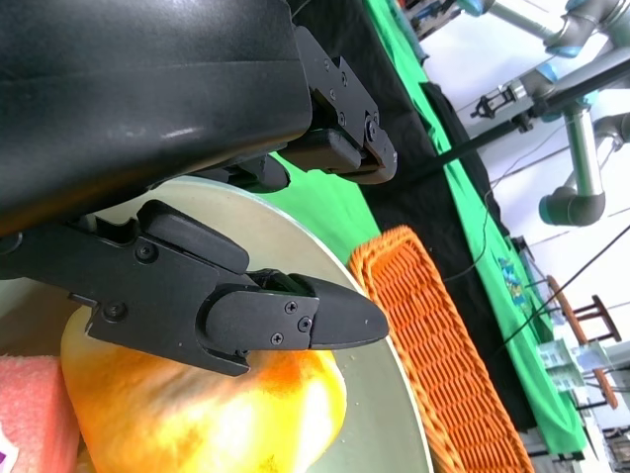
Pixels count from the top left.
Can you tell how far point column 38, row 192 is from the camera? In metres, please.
0.058 meters

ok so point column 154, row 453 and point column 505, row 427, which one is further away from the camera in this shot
point column 505, row 427

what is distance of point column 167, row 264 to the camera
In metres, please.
0.090 meters

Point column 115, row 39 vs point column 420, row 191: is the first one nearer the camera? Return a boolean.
true

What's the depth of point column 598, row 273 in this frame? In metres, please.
1.742 meters

